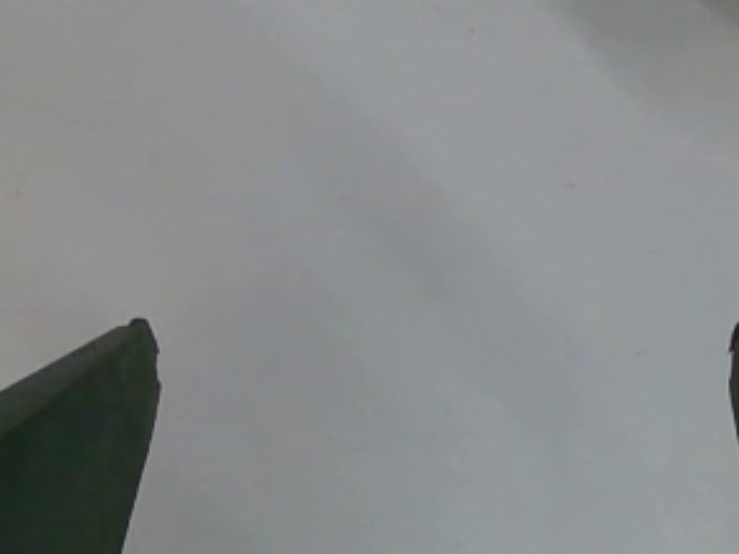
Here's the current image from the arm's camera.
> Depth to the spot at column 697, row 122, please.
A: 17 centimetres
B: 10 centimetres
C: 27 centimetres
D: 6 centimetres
C
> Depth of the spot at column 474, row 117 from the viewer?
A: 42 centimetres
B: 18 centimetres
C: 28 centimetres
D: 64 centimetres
C
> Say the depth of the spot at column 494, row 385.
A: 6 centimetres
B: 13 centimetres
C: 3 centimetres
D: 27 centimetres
D
